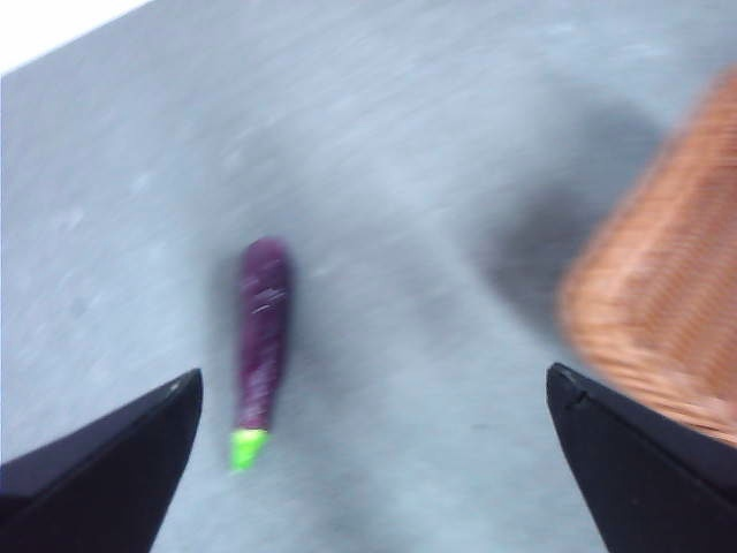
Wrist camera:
> From the wrist camera view, how far is the eggplant at pixel (261, 334) from the fingertips (cm)? Round it. Leave out the unit.
26
